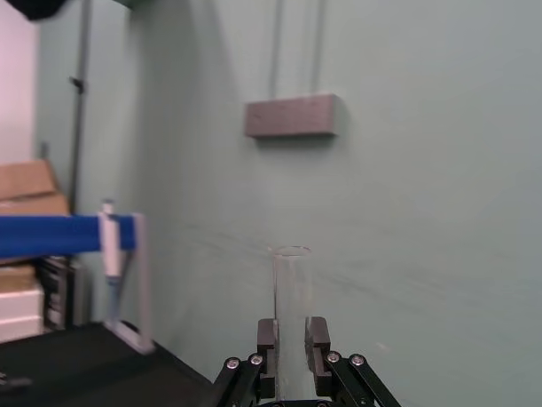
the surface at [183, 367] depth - 0.67 meters
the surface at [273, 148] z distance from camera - 0.91 meters
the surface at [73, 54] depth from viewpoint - 1.86 meters
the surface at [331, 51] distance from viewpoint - 0.80 meters
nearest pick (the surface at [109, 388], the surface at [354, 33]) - the surface at [109, 388]
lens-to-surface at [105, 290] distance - 1.57 meters
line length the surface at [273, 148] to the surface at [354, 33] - 0.33 meters
